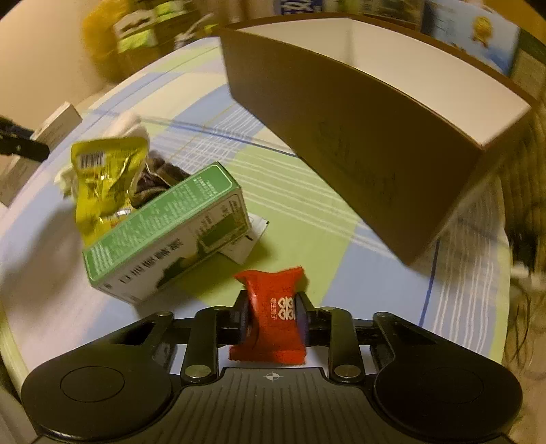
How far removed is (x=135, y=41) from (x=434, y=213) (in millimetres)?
1451

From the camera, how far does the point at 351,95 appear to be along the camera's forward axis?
0.142 m

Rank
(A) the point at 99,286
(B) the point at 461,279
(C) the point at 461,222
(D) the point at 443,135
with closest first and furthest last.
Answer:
(D) the point at 443,135 → (A) the point at 99,286 → (B) the point at 461,279 → (C) the point at 461,222

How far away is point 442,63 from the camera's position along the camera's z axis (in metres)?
0.229

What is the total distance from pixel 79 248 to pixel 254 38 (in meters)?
0.277

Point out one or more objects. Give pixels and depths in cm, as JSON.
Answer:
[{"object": "yellow pouch", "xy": [102, 181], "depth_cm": 19.2}, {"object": "green-and-white carton", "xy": [164, 232], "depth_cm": 14.1}, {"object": "small red packet", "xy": [273, 314], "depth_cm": 12.7}]

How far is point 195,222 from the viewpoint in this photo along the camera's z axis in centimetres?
15.2

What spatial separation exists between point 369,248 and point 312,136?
0.109m

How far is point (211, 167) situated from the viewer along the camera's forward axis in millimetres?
160

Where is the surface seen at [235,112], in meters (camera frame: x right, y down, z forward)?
(-0.051, -0.172, 0.322)

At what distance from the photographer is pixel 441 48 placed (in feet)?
0.711

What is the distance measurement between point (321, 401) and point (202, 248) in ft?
0.483

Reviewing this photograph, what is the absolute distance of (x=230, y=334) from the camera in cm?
9.5

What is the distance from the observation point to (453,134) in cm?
9.3

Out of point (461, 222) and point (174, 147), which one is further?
point (174, 147)

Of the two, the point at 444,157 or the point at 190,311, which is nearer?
the point at 444,157

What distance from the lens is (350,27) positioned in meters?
0.324

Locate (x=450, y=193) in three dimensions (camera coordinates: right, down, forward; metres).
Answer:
(0.097, -0.023, 0.113)
